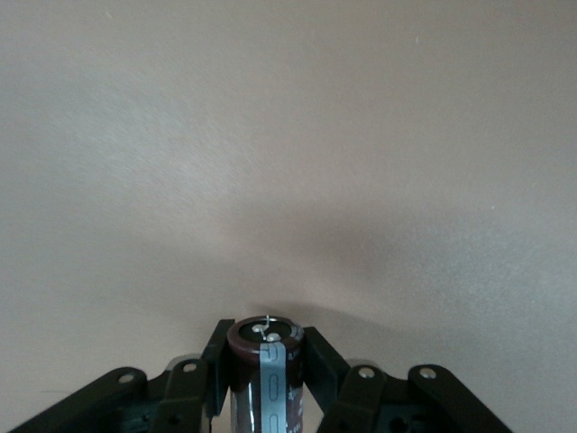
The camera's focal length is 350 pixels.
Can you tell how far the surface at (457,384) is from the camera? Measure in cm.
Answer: 10.4 centimetres.
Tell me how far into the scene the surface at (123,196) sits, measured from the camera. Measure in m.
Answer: It's roughly 0.190 metres from the lens.
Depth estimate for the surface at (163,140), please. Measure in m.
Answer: That's 0.188 metres.
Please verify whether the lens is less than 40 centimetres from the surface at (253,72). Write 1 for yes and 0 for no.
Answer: 1
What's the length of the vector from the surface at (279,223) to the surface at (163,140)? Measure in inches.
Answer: 3.0 inches
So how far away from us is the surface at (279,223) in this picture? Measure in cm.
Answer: Maybe 19.1 centimetres.
